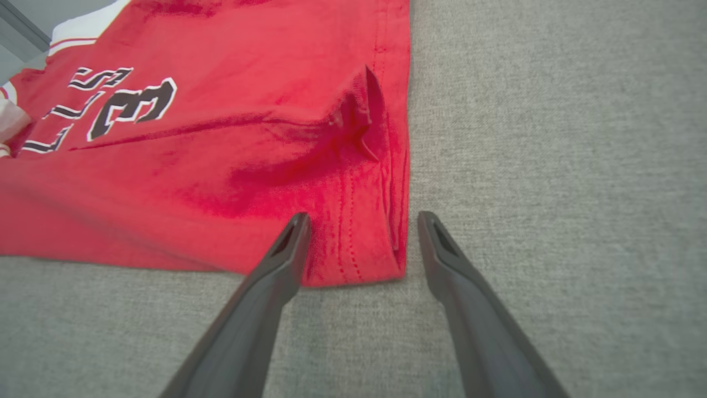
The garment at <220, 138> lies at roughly 117 mm from the camera.
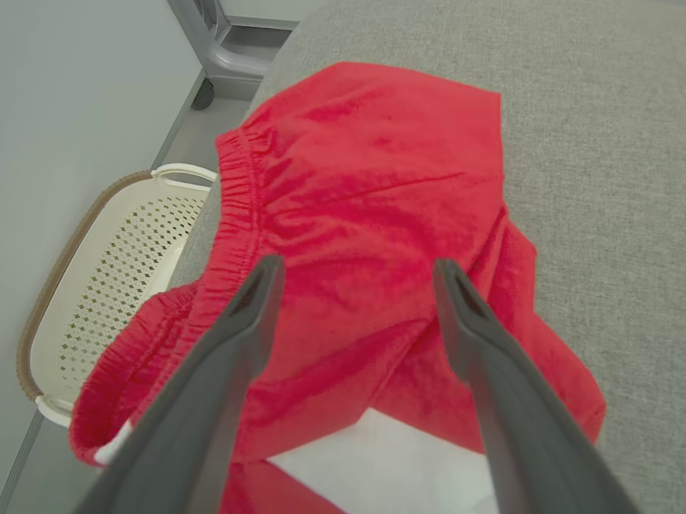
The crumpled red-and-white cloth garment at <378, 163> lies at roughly 162 mm from the camera.
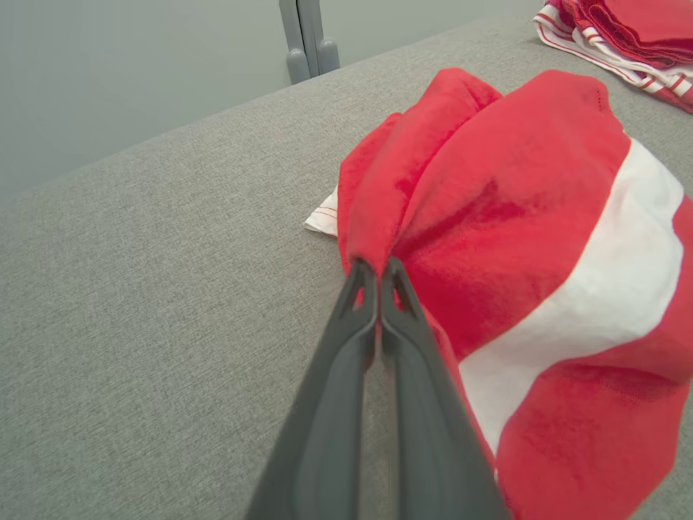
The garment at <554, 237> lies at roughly 126 mm from the camera.
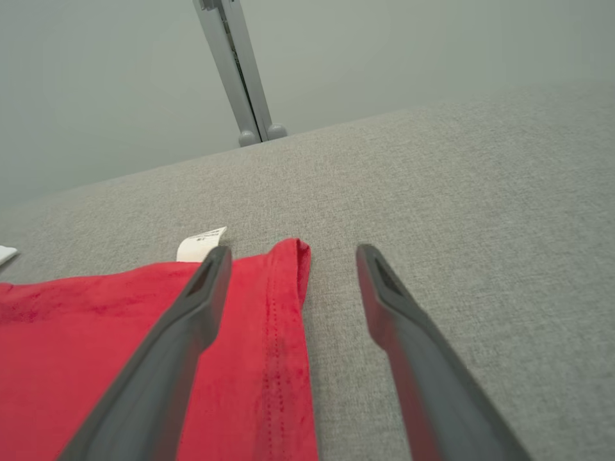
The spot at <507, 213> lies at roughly 200 mm from the camera.
